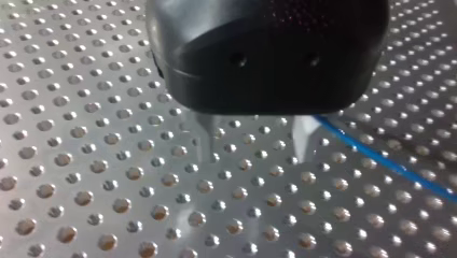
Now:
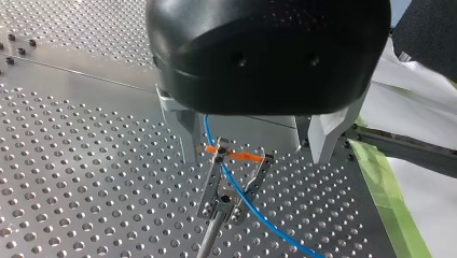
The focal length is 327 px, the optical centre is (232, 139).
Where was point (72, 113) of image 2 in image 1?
out of view
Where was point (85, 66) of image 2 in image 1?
out of view
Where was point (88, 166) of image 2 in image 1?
out of view
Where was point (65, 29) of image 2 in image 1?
out of view
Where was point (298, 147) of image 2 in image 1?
out of view
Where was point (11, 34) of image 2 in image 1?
out of view
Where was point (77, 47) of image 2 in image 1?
out of view
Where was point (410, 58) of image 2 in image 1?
out of view
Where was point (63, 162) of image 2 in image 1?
out of view
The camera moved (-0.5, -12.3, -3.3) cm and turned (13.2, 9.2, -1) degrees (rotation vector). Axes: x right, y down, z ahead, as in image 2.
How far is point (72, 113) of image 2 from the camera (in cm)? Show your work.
Match in image 1: out of view, so can't triangulate
Estimated depth ≈ 40.4 cm
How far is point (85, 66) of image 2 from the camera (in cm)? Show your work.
Match in image 1: out of view, so can't triangulate
Estimated depth ≈ 48.7 cm
